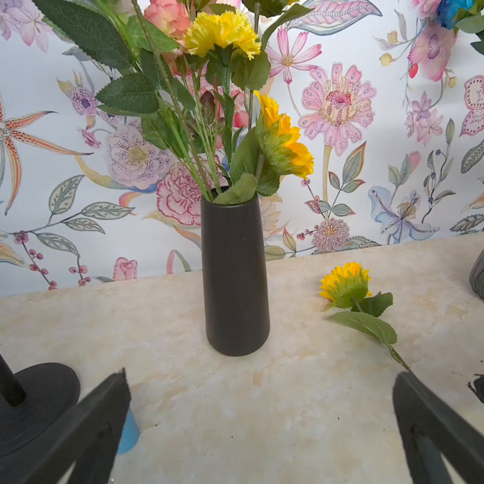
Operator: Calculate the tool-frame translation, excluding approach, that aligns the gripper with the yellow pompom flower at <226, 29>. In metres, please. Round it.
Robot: left: 0.03m, up: 0.13m
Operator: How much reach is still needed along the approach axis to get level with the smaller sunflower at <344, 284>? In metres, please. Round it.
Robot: 0.30m
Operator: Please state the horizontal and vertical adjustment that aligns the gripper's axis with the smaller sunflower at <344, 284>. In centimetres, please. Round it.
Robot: right: 13cm, down: 18cm
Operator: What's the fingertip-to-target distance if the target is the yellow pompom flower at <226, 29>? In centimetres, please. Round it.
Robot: 28cm
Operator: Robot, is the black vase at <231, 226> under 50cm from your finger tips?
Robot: yes
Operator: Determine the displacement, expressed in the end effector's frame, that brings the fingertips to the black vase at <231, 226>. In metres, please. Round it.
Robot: left: 0.03m, down: 0.04m, forward: 0.22m
